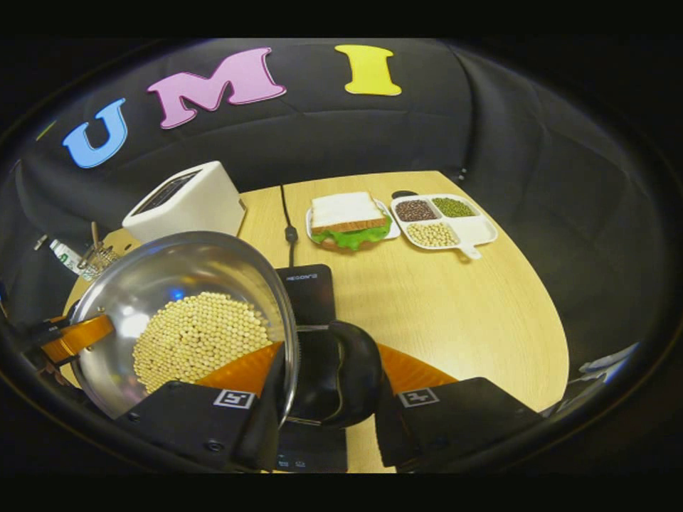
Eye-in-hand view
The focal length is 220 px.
* **lens-to-sandwich located at <346, 220> distance (cm):** 28.5
* **3D dist the pot located at <180, 274> to the sandwich located at <346, 220> (cm):** 21.9
* **the smooth wooden table located at <449, 312> depth from viewpoint (cm):** 22.0
